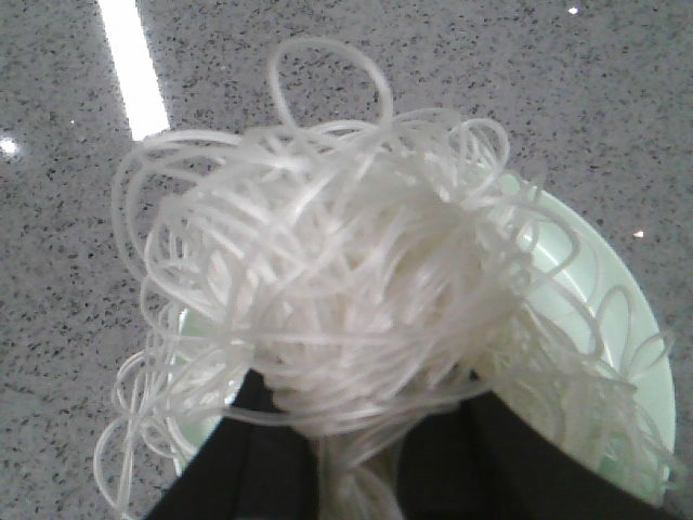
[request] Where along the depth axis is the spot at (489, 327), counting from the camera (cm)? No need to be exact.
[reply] 9 cm
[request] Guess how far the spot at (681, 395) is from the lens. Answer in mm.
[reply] 207 mm
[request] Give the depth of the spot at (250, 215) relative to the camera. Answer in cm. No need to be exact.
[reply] 10 cm
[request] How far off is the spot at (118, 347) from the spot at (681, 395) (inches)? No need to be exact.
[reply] 9 in
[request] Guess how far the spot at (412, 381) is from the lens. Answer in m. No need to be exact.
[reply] 0.09 m
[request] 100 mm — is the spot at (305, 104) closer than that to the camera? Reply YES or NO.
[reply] NO
